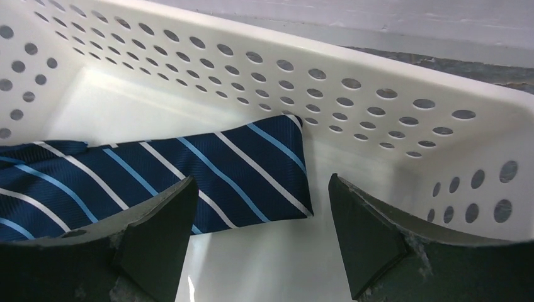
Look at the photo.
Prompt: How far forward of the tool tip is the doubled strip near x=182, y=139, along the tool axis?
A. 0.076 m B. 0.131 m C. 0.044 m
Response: C. 0.044 m

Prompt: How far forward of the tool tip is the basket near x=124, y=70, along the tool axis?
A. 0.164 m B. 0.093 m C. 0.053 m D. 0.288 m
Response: B. 0.093 m

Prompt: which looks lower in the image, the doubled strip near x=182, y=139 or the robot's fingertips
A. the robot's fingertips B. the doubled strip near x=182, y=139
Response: A. the robot's fingertips

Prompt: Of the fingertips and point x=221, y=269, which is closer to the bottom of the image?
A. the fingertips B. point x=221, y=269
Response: B. point x=221, y=269

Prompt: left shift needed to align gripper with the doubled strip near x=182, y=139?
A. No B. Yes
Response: B. Yes

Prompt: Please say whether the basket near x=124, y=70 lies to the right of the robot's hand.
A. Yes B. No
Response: B. No

